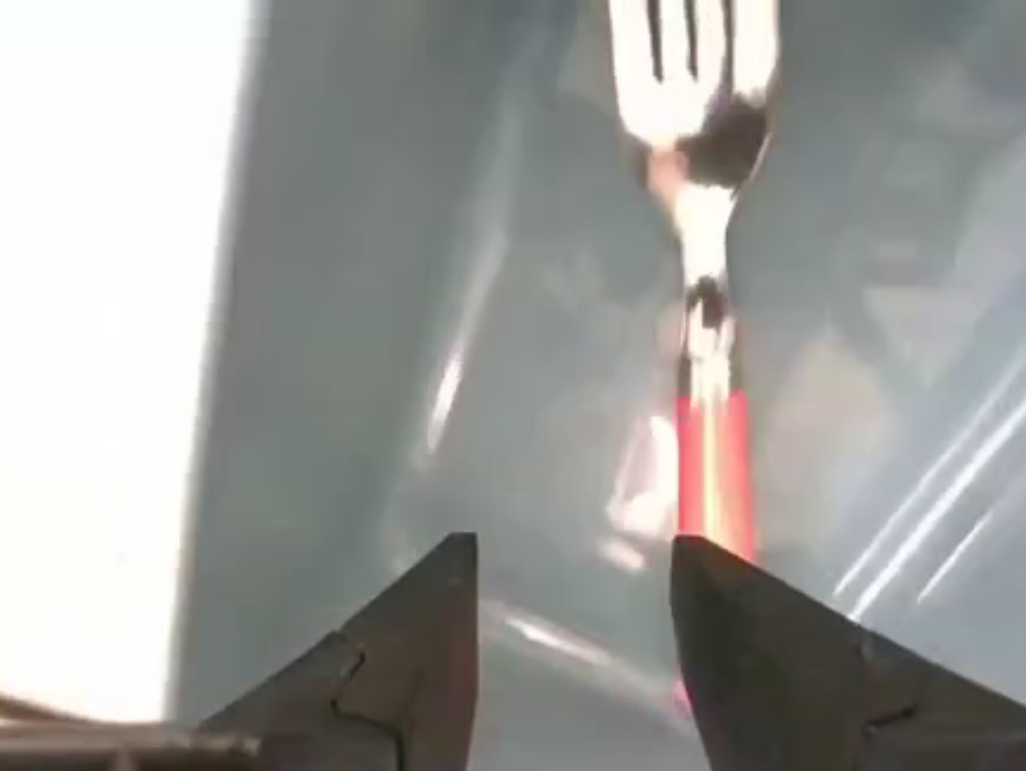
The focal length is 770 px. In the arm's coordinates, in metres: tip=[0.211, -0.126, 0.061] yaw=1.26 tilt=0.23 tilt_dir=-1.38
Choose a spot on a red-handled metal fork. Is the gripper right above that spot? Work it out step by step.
Red-handled metal fork: pixel (703, 355)
Spot straight below the gripper: (616, 385)
Error right in the picture ~ 0.018 m
Error up in the picture ~ 0.008 m
Picture right, in the arm's axes = (cos(yaw), sin(yaw)) = (cos(1.26), sin(1.26)) = (0.306, 0.952)
Picture up, in the arm's axes = (-sin(yaw), cos(yaw)) = (-0.952, 0.306)
Move = error right * picture right + error up * picture up = 0.018 * (0.306, 0.952) + 0.008 * (-0.952, 0.306) = (-0.002, 0.020) m
Goal = tip + move = (0.211, -0.126) + (-0.002, 0.020) = (0.209, -0.106) m
Length of the move = sqrt((-0.002)**2 + 0.020**2) = 0.02010 m
Lined up (within 0.02 m)? 0.02010 >= 0.02, so no
